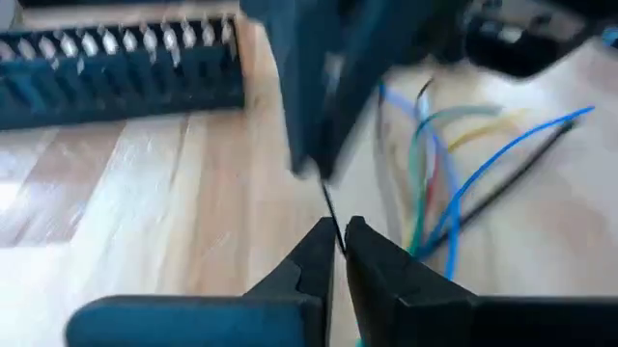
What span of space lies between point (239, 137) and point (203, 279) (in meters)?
0.098

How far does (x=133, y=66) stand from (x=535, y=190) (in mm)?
251

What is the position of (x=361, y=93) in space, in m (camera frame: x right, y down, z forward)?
(0.013, -0.021, 0.082)

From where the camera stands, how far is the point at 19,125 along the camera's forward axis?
209 millimetres

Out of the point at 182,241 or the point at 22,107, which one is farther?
the point at 22,107

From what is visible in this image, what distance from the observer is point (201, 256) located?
149 mm

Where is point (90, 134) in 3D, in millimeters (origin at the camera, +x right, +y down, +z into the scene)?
(-150, -28, 210)

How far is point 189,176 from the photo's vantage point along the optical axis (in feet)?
0.603

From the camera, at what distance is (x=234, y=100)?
0.732ft

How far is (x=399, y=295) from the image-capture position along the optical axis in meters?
0.059

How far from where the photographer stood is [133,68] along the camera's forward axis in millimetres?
196

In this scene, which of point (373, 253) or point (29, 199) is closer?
point (373, 253)

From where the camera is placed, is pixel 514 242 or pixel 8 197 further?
pixel 8 197

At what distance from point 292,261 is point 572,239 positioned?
15.8cm

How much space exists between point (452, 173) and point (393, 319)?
14.2 centimetres

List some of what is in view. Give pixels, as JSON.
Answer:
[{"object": "thin black zip tie", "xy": [337, 229]}]

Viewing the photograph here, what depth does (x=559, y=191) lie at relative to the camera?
175 mm

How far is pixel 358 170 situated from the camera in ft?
0.614
